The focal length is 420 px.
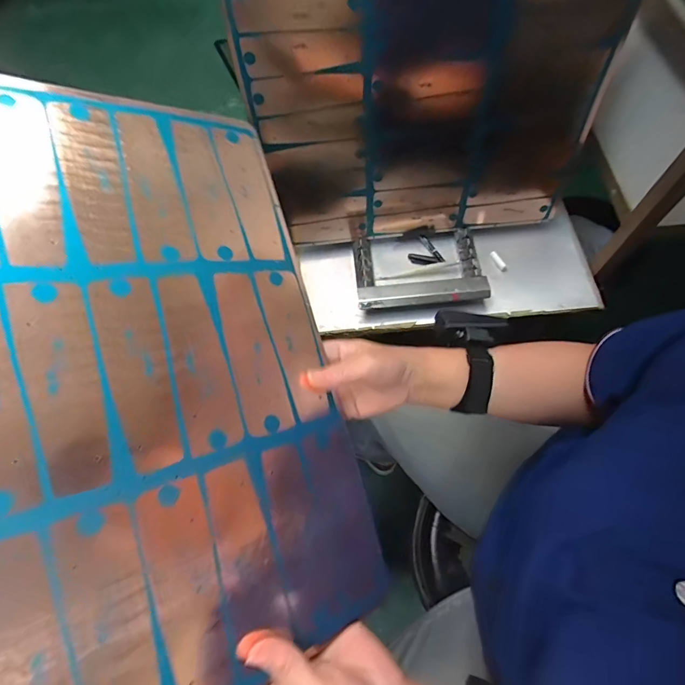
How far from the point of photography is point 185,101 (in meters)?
1.419

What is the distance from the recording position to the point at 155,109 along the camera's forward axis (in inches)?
13.84

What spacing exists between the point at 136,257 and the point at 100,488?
0.160 metres

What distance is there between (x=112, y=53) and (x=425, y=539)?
1620mm

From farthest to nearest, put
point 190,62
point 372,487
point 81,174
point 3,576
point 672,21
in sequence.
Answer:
1. point 190,62
2. point 372,487
3. point 672,21
4. point 81,174
5. point 3,576

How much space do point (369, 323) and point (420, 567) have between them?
375mm

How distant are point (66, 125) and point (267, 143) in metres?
0.307

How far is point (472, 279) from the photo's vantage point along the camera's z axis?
2.060 ft

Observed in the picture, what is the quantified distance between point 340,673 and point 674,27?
2.273 ft

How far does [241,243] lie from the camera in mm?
357

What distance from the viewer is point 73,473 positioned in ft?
0.816

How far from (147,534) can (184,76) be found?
4.976 ft

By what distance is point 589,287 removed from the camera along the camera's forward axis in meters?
0.642

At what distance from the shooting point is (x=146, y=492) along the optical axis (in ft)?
0.870

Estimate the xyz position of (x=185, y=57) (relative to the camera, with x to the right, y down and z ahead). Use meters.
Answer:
(-0.486, -0.881, 1.300)

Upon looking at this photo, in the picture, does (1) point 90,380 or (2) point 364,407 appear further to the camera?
(2) point 364,407

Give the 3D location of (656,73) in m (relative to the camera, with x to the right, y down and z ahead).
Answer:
(0.368, -0.315, 0.493)

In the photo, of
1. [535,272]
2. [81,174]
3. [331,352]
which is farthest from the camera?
[535,272]

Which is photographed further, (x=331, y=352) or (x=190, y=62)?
(x=190, y=62)

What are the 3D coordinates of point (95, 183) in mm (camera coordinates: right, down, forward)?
(-180, -116, 307)

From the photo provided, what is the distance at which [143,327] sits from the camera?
29.8 cm

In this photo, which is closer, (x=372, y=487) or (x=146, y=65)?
(x=372, y=487)

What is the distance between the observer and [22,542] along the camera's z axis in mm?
228
